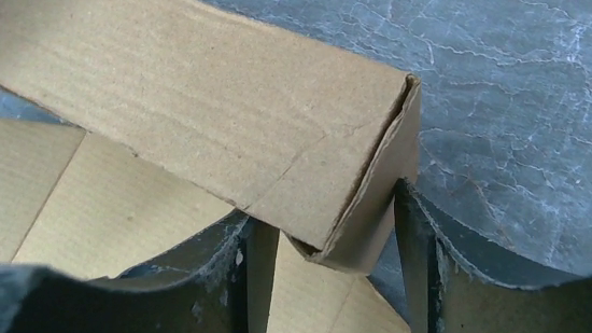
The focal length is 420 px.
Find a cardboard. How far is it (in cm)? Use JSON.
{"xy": [295, 128], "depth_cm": 10.8}
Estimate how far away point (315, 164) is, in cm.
10.4
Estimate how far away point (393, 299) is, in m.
0.179
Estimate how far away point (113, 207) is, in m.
0.215
